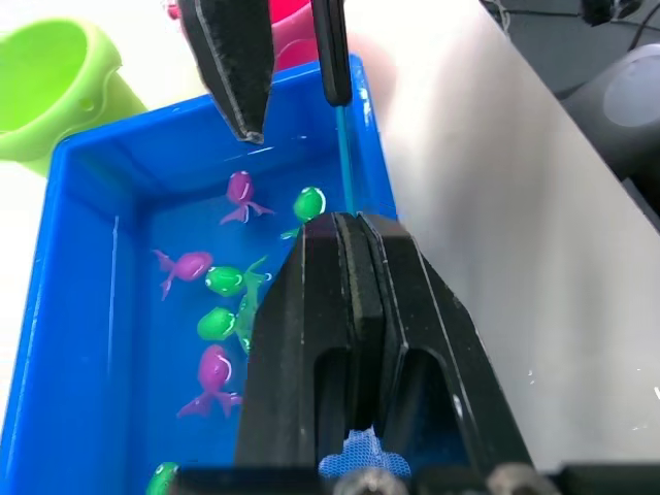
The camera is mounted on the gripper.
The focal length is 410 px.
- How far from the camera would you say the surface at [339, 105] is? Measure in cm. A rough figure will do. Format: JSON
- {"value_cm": 10}
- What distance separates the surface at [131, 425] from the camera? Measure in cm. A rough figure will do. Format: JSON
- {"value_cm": 22}
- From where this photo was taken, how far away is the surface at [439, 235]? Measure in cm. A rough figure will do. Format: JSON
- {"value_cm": 24}
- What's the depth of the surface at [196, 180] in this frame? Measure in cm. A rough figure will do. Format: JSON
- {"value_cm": 26}
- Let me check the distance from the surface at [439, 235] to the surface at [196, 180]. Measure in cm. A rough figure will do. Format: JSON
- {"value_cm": 16}
